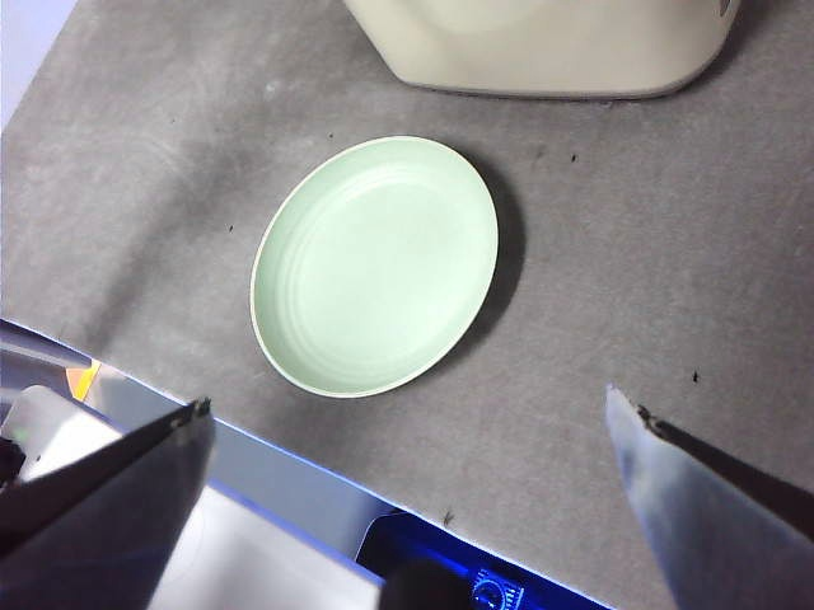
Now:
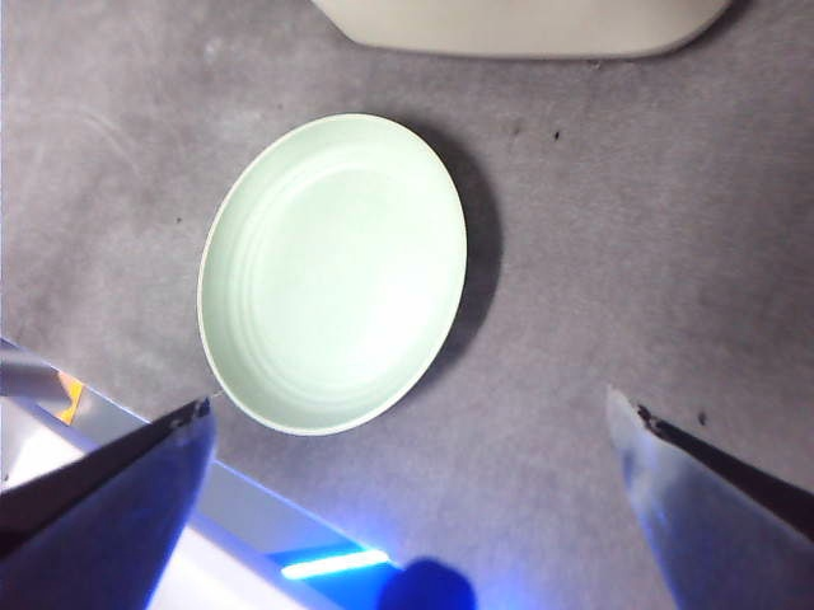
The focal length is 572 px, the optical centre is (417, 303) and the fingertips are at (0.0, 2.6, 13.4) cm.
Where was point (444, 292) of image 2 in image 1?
[474, 282]
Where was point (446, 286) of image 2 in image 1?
[477, 276]
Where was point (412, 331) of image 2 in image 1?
[444, 314]
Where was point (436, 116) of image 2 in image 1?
[470, 143]
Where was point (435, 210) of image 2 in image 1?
[470, 215]
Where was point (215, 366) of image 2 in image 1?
[264, 345]
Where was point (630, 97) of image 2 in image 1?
[634, 129]
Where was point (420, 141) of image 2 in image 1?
[460, 158]
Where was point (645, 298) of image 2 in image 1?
[647, 283]
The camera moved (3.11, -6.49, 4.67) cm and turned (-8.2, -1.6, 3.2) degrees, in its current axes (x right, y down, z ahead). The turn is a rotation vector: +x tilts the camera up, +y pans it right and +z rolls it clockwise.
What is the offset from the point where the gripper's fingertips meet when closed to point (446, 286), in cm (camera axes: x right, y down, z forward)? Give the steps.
In image 1: (477, 276)
Lens distortion: small
Without the rotation = (477, 276) rotated by (8.2, 1.6, -3.2) degrees = (490, 189)
Parallax in y = 189 - 286 = -97 px
Pixels from centre = 189 - 303 = -114 px
Depth = (focal length · move down - pixels from centre · move ahead) / parallax = (572 · (-6.49) - (-114) · 4.67) / (-97) = (-3712.28 - (-532.38)) / (-97) = -3179.9 / (-97) = 32.8 cm
Right of the camera = (x - centre x) · depth / focal length = (446 - 417) · 32.8 / 572 = 1.7 cm
Down from the camera = (y - centre y) · depth / focal length = (286 - 303) · 32.8 / 572 = -1.0 cm
Offset = (right, down, depth) - fingertips = (1.7, -1.0, 32.8) - (0.0, 2.6, 13.4) = (1.7, -3.6, 19.4) cm
If I closed now, would that point be between the fingertips? no
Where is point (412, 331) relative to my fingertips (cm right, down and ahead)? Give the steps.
In image 1: (444, 314)
Lens distortion: small
Without the rotation = (444, 314) rotated by (8.2, 1.6, -3.2) degrees = (459, 230)
Parallax in y = 230 - 331 = -101 px
Pixels from centre = 230 - 303 = -73 px
Depth = (focal length · move down - pixels from centre · move ahead) / parallax = (572 · (-6.49) - (-73) · 4.67) / (-101) = (-3712.28 - (-340.91)) / (-101) = -3371.37 / (-101) = 33.4 cm
Right of the camera = (x - centre x) · depth / focal length = (412 - 417) · 33.4 / 572 = -0.3 cm
Down from the camera = (y - centre y) · depth / focal length = (331 - 303) · 33.4 / 572 = 1.6 cm
Offset = (right, down, depth) - fingertips = (-0.3, 1.6, 33.4) - (0.0, 2.6, 13.4) = (-0.3, -1.0, 20.0) cm
If I closed now, would that point be between the fingertips? no
